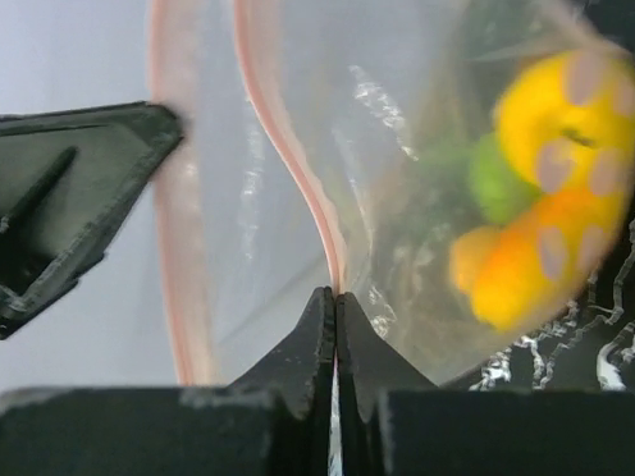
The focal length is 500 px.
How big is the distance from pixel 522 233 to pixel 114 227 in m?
0.21

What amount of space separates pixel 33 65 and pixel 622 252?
51.4 centimetres

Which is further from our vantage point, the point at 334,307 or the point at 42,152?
the point at 42,152

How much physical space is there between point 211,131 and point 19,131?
0.40 meters

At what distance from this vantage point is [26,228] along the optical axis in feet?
0.57

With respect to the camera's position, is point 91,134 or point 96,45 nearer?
point 91,134

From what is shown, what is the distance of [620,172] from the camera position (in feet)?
0.87

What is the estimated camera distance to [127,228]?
575mm

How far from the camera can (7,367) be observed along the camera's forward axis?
2.010ft

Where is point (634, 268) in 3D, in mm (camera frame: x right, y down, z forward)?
(198, 19, 302)

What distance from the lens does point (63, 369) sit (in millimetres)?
636

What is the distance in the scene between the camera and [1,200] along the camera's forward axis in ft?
0.57

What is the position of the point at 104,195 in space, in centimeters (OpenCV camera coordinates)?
(-7.1, -1.4, 17.1)

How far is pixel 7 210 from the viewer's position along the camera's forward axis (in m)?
0.17

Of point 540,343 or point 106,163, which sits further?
point 540,343

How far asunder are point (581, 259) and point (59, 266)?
0.25 metres

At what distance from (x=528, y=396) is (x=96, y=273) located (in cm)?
61.8

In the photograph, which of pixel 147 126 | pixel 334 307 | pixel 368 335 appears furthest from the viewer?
pixel 147 126

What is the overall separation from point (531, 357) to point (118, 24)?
46.3 cm

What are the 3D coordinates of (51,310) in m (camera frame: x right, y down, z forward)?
(-0.308, 0.084, 0.594)

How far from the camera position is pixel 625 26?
1.082 feet

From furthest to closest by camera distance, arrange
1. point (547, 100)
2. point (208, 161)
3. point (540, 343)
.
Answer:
1. point (208, 161)
2. point (540, 343)
3. point (547, 100)

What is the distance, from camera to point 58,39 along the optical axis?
46.7 cm
